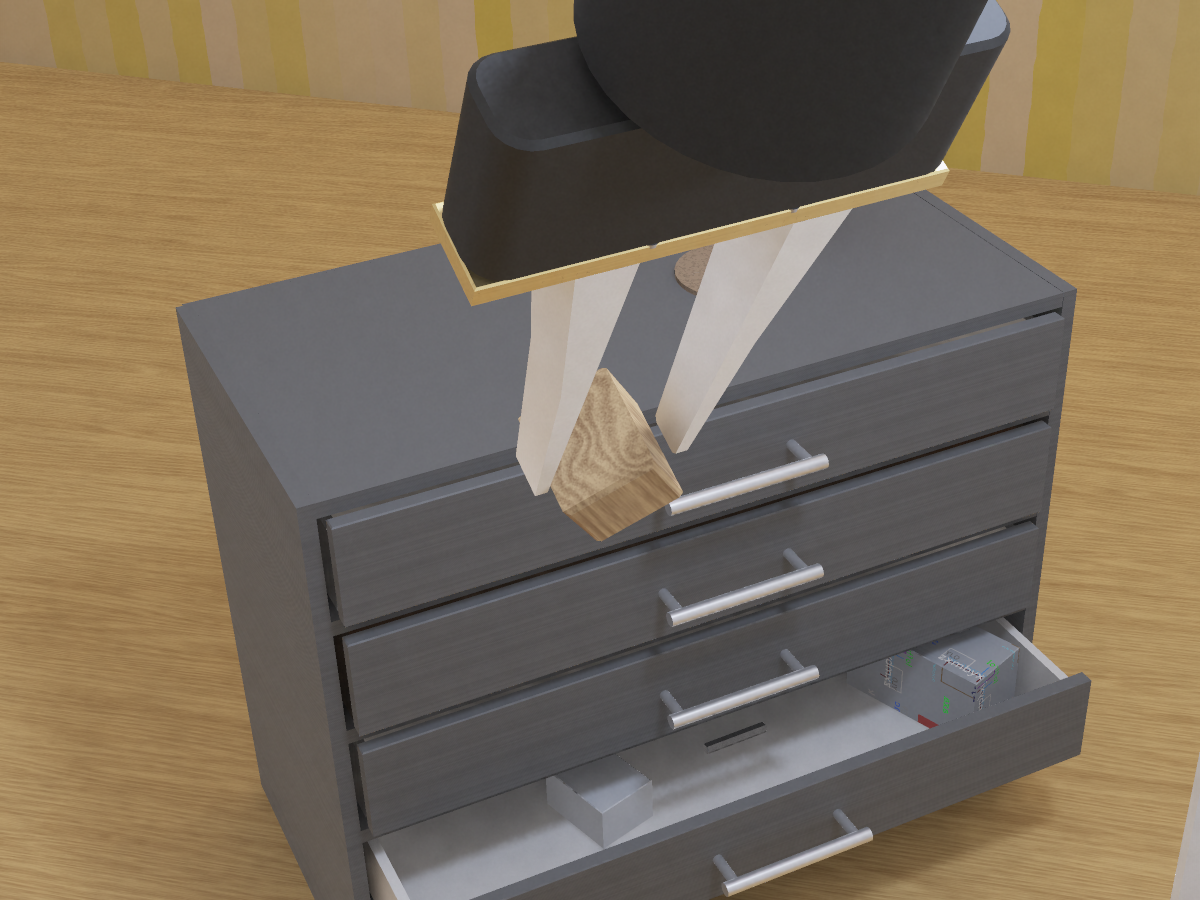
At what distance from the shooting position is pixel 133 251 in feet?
8.481

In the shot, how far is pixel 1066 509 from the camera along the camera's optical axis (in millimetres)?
1986

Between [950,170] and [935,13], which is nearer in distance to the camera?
[935,13]

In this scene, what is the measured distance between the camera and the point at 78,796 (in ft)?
5.436

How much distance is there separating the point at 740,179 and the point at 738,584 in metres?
1.002

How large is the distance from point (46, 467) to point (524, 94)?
1899 millimetres

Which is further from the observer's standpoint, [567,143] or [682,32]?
[567,143]

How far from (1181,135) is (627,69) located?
2445 millimetres

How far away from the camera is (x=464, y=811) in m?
1.468

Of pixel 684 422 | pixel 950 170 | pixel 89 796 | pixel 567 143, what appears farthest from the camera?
pixel 950 170

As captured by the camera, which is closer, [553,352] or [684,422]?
[553,352]

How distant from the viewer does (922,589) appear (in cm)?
144.5

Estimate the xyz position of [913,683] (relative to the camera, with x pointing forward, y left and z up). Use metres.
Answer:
(1.523, -0.263, -0.196)

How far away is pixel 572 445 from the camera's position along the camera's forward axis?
465 millimetres

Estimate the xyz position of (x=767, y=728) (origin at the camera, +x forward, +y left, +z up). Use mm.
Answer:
(1540, -142, -236)

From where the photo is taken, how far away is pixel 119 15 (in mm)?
3096

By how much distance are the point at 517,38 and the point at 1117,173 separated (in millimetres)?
943

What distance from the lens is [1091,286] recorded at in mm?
2410

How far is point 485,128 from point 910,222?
3.891ft

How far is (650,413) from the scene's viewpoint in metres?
1.250

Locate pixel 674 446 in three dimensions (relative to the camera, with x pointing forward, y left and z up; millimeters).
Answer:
(480, -20, 1)

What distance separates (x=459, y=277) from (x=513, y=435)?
2.825ft

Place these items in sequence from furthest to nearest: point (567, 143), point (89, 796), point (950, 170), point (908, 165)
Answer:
point (950, 170), point (89, 796), point (908, 165), point (567, 143)
